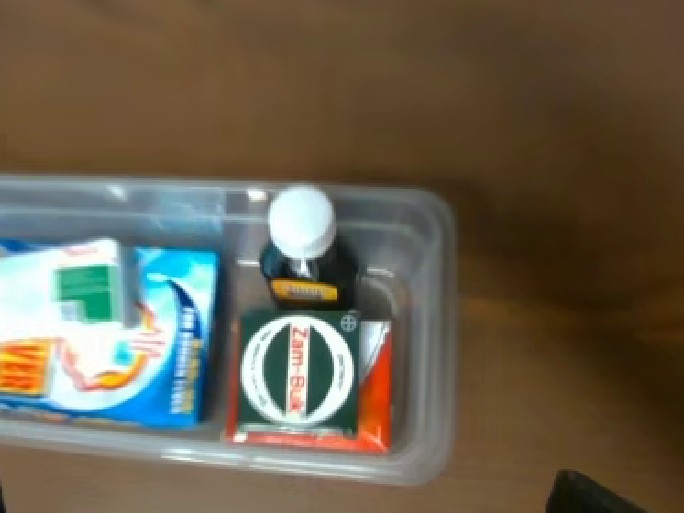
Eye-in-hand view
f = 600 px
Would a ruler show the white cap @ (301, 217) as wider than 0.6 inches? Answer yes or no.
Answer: yes
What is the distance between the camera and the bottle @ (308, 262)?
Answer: Its depth is about 11.7 inches.
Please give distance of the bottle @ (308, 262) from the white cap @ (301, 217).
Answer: Just about 1.1 inches.
